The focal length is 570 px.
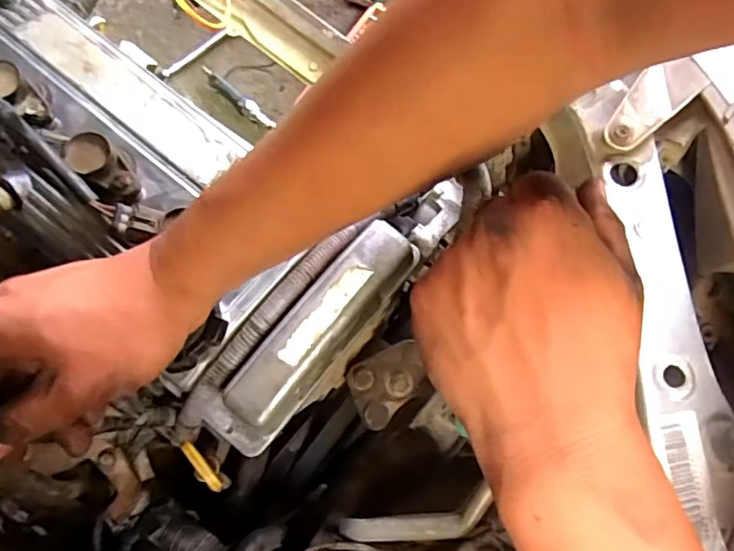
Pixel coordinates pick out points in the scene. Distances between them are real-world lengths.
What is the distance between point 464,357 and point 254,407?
0.199 metres

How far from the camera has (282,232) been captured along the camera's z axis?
30.8 cm

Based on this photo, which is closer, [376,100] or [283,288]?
[376,100]

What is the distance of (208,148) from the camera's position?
1.491 feet

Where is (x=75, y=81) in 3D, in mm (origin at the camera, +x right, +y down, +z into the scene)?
(-223, -151, 462)

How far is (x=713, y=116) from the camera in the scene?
0.384 m

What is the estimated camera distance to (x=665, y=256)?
34.0 cm

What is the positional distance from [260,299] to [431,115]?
0.207m

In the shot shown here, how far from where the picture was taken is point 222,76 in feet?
4.862

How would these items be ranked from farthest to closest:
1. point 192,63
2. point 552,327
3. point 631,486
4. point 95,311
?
point 192,63 > point 95,311 > point 552,327 > point 631,486

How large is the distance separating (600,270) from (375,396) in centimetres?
31.7

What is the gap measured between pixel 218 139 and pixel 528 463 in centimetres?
35.0

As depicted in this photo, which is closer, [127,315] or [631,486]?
[631,486]

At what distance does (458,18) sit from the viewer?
0.245 meters

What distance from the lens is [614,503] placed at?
0.200 metres

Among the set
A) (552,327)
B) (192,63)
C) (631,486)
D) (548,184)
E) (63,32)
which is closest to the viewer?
(631,486)

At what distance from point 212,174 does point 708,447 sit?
1.244ft

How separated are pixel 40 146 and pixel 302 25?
66.3 cm

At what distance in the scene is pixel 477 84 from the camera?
260mm

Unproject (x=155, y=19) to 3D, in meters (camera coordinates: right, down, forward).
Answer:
(-0.538, -0.661, 1.504)

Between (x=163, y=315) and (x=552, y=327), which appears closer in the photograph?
(x=552, y=327)

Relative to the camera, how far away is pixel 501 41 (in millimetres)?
249

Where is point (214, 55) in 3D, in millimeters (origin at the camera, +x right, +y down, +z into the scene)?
(-381, -558, 1470)
